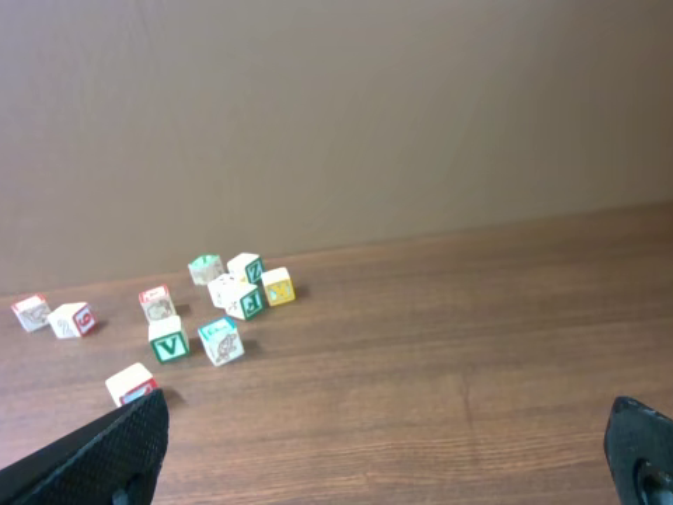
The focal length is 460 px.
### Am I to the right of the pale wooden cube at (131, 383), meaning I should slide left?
Yes

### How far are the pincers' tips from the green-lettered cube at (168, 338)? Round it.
Approximately 16 in

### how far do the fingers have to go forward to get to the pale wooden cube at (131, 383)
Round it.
Approximately 9 in

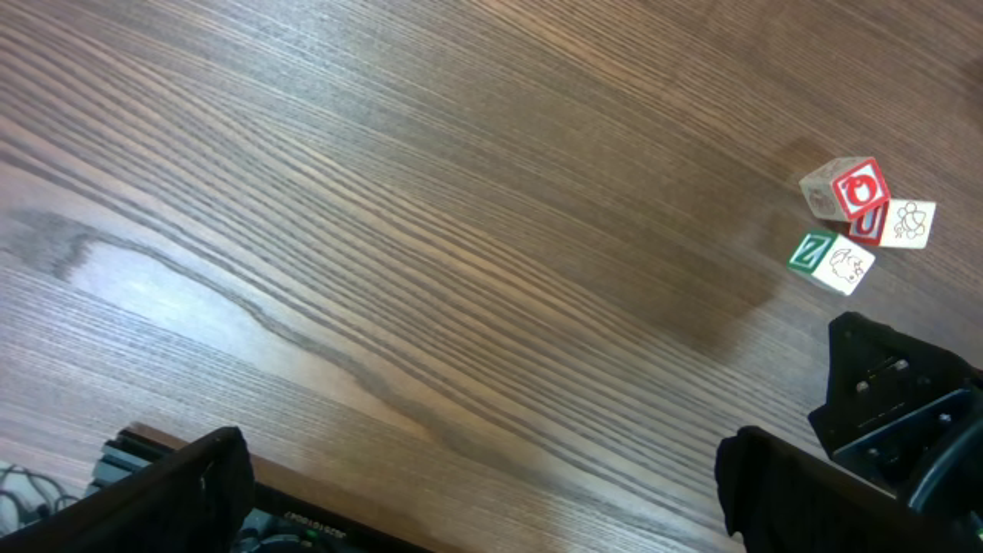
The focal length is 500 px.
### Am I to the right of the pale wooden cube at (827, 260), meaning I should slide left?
No

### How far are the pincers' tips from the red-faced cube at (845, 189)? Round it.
Approximately 12 in

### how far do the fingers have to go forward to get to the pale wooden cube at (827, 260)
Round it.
Approximately 8 in

